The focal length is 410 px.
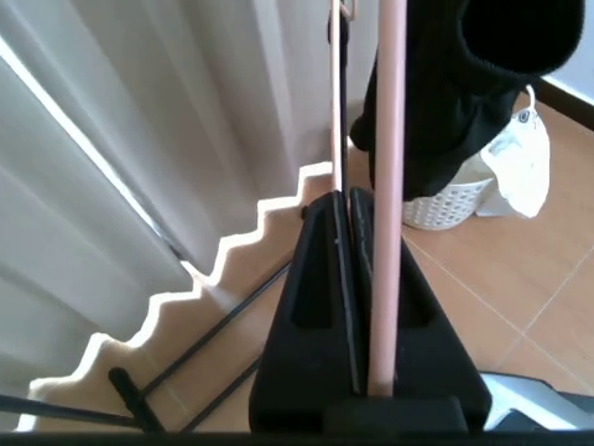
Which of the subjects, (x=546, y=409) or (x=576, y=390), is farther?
(x=576, y=390)

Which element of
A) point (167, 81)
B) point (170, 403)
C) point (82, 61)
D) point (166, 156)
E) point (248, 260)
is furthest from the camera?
point (248, 260)

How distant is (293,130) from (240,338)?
637mm

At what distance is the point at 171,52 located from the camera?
734 mm

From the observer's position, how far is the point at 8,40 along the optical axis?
55.8 cm

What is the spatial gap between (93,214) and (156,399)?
0.594 metres

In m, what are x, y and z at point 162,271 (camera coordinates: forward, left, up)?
(1.157, 0.378, -0.137)

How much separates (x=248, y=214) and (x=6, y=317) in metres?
0.649

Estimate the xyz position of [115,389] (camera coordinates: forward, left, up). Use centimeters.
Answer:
(117.5, 51.9, -47.8)

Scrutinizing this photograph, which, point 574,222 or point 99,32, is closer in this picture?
point 99,32

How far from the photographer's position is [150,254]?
1063 mm

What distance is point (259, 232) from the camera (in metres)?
1.399

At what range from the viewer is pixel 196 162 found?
3.265ft

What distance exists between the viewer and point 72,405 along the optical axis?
1.178m

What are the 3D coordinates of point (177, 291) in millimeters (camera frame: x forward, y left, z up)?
(1273, 370, -213)

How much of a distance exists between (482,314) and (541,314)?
17.1cm

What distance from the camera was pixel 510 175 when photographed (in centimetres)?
101.4

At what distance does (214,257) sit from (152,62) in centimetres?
69.9

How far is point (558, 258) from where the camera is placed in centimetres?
122.5

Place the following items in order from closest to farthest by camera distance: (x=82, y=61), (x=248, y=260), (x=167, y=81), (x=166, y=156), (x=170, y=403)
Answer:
(x=82, y=61)
(x=167, y=81)
(x=166, y=156)
(x=170, y=403)
(x=248, y=260)

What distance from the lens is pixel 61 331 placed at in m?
1.072

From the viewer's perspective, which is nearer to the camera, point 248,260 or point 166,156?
point 166,156

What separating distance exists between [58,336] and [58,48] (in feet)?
2.537
